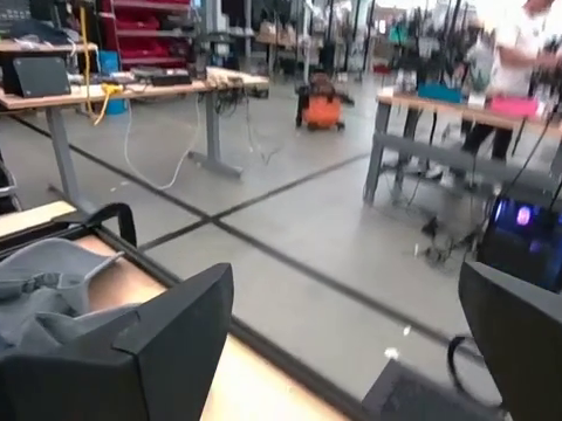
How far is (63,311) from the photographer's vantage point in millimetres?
566

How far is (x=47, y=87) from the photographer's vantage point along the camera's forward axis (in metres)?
2.090

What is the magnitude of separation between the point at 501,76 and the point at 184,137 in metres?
2.956

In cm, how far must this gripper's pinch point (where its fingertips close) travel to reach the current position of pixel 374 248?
229.8

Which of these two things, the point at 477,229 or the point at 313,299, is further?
the point at 477,229

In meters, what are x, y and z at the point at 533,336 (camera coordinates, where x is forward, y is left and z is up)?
(0.072, -0.051, -0.025)

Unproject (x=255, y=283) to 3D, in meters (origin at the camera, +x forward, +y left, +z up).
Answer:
(1.985, 0.127, -0.382)

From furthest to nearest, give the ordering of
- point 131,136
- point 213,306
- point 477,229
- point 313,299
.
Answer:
1. point 131,136
2. point 477,229
3. point 313,299
4. point 213,306

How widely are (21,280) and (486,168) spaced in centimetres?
235.4

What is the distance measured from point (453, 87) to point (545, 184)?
88.6 centimetres

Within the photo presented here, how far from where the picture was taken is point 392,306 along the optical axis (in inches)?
73.15

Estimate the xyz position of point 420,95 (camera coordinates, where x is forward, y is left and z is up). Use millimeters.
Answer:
(2493, -948, 779)

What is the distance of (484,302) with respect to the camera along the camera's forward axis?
88mm

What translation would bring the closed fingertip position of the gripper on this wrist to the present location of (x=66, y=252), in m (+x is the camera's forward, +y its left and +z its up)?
(0.569, 0.388, -0.053)

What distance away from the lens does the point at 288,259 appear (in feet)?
7.184

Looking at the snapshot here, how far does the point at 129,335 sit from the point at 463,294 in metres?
0.084

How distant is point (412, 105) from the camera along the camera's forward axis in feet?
7.840

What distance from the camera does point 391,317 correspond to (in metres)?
1.789

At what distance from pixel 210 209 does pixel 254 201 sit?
336 mm

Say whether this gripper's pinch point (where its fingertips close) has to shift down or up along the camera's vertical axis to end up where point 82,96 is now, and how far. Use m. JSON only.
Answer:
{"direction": "up", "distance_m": 0.652}

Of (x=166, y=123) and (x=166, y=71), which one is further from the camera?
(x=166, y=123)

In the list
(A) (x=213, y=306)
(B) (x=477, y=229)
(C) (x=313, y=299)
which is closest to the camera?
(A) (x=213, y=306)

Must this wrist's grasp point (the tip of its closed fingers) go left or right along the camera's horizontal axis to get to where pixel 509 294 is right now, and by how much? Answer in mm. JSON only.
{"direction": "right", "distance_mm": 32}

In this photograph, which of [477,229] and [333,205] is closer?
[477,229]

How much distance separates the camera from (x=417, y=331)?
1707mm

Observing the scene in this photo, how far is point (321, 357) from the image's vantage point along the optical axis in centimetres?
156.4

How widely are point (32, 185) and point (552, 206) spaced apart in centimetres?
334.2
